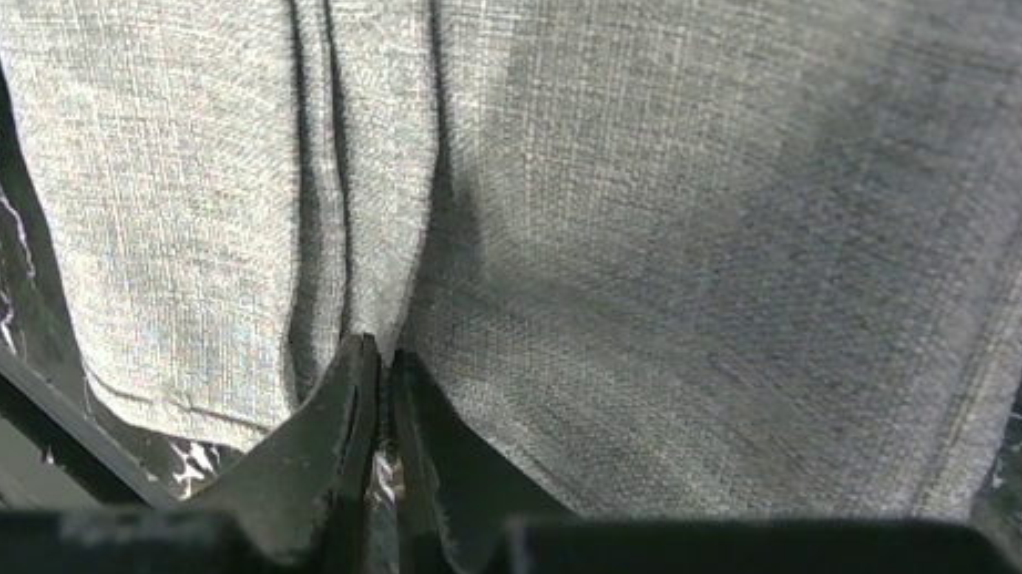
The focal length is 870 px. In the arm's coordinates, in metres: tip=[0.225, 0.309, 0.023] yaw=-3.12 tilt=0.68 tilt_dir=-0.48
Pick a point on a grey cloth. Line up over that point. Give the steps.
Grey cloth: at (619, 65)
Going straight down, the gripper lands at: (420, 328)
Offset right in the picture ≈ 0.030 m
Offset up in the picture ≈ 0.055 m
Picture right, in the arm's axes = (cos(yaw), sin(yaw)) = (cos(-3.12), sin(-3.12)) = (-1.000, -0.022)
Picture up, in the arm's axes = (-sin(yaw), cos(yaw)) = (0.022, -1.000)
Move = offset right × picture right + offset up × picture up = 0.030 × (-1.000, -0.022) + 0.055 × (0.022, -1.000) = (-0.029, -0.056) m
Goal = tip + move = (0.225, 0.309) + (-0.029, -0.056) = (0.196, 0.253) m
Distance to move = √((-0.029)² + (-0.056)²) = 0.063 m
Lined up before moving (within 0.02 m)? 0.063 ≥ 0.02, so no
